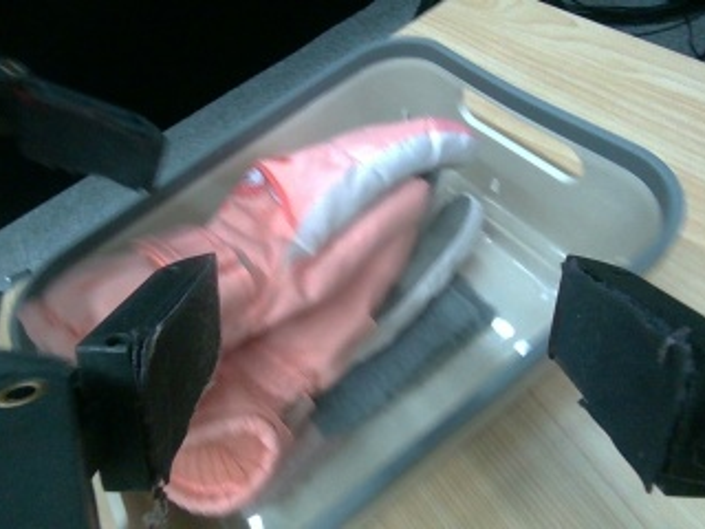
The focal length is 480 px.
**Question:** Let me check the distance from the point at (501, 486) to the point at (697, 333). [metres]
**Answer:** 0.179

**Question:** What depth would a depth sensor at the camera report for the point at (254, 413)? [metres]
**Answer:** 0.181

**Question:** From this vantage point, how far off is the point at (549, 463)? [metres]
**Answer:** 0.222

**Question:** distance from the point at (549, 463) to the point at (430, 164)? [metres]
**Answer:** 0.147

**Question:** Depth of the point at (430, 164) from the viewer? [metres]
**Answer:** 0.211

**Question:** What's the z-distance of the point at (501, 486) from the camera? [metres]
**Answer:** 0.222

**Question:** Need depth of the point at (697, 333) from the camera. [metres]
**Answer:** 0.069

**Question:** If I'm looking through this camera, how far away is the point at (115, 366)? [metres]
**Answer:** 0.062

